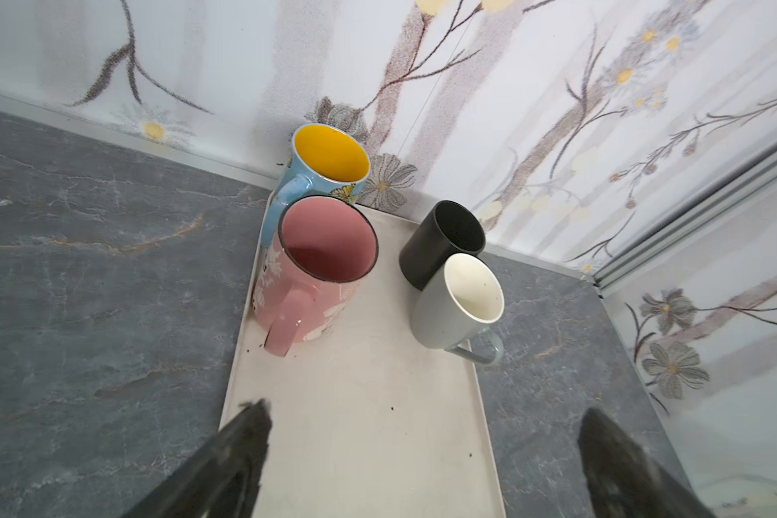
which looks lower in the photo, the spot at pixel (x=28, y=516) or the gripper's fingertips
The spot at pixel (x=28, y=516).
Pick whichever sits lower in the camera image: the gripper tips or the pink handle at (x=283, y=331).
The gripper tips.
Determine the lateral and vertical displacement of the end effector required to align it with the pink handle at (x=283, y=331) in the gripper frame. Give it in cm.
Left: 10.9 cm, then down: 9.4 cm.
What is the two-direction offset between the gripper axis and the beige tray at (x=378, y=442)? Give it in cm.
Left: 4.1 cm, then down: 22.4 cm.
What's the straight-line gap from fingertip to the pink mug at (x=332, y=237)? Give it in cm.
24.4 cm.
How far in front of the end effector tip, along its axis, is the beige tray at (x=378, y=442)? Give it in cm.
13.9 cm.
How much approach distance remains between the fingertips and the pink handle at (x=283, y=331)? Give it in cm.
14.0 cm.
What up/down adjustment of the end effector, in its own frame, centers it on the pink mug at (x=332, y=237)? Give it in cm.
Down: 5.8 cm.
